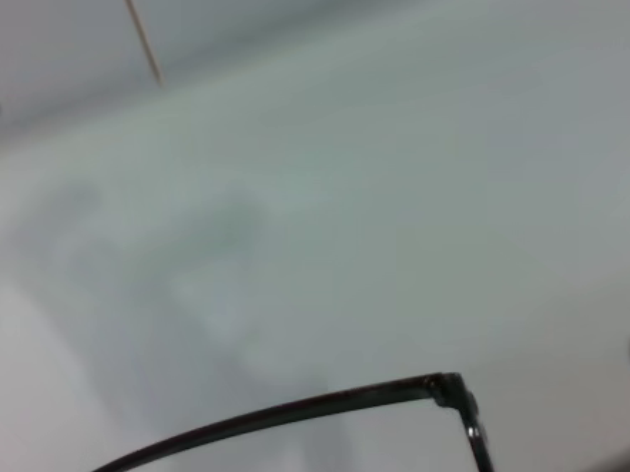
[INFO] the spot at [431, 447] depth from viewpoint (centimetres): 38
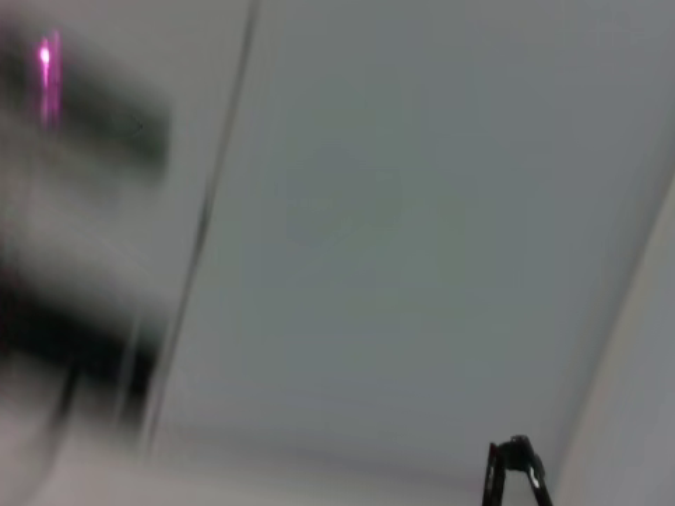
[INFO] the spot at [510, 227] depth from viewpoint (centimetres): 64
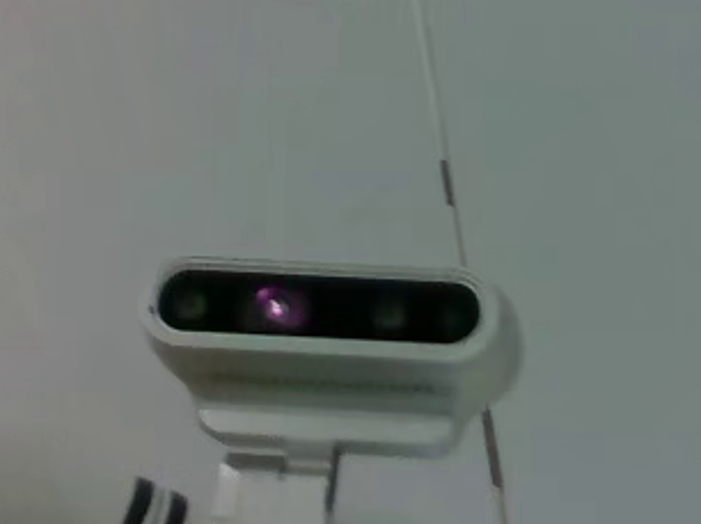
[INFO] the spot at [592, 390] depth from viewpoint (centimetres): 69
